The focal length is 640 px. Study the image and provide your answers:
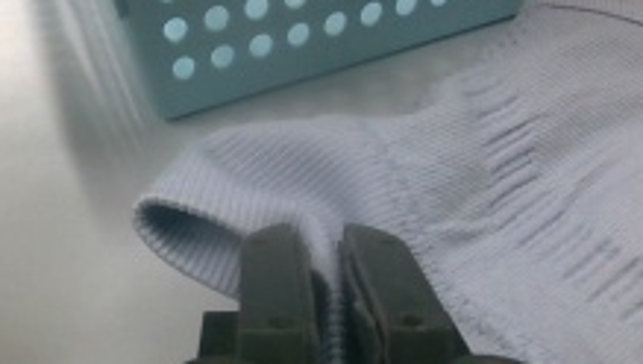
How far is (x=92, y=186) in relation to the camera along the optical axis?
0.227 metres

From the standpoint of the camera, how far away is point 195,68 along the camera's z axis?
237mm

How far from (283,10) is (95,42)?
11.2cm

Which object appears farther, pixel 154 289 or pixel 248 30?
pixel 248 30

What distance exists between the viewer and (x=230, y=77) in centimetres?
24.6

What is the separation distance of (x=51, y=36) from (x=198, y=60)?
11.6 centimetres

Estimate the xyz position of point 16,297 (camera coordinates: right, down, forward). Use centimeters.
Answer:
(-9.7, 3.7, 19.2)

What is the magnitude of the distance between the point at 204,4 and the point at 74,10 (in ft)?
0.452

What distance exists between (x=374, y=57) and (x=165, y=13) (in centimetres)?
9.1

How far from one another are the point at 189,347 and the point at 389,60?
0.151m

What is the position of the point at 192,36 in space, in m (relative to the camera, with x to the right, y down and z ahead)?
(-0.046, -0.051, 0.228)

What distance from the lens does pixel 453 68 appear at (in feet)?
0.864

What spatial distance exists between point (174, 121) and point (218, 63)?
1.20 inches

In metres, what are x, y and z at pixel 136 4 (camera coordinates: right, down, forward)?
(-0.062, -0.059, 0.213)

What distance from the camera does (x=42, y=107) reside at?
0.265 m

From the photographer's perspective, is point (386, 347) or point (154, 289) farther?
point (154, 289)

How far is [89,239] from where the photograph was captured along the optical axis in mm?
209

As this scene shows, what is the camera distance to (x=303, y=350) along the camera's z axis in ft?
0.244

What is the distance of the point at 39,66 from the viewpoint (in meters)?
0.290

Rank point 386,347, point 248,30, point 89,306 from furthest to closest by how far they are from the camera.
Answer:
point 248,30
point 89,306
point 386,347

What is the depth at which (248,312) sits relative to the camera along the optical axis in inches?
3.09

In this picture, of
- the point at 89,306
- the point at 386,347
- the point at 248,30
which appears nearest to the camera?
the point at 386,347
